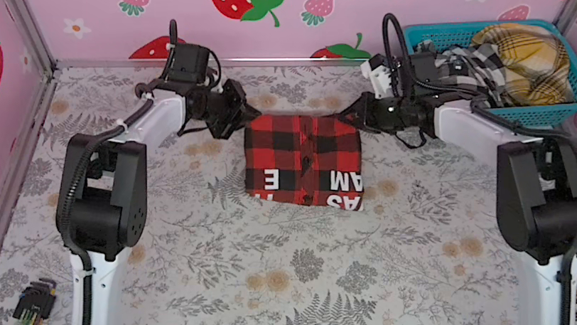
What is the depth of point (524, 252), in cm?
61.6
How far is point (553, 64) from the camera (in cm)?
109.2
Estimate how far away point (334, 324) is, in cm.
85.6
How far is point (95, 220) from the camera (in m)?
0.602
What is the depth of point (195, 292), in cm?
89.3
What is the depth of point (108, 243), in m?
0.609
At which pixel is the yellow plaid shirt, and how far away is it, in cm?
(537, 64), 108.6 cm
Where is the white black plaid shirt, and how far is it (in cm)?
(477, 68), 110.0 cm
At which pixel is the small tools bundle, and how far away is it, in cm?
(35, 304), 85.3 cm
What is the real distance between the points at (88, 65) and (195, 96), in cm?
52.7
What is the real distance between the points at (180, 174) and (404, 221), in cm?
44.5
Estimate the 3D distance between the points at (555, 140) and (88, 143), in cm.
55.3
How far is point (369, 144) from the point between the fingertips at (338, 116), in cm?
10.7
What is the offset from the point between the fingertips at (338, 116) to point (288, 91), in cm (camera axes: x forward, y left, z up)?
14.7, 9.3, 5.6
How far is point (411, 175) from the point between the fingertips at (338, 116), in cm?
18.8
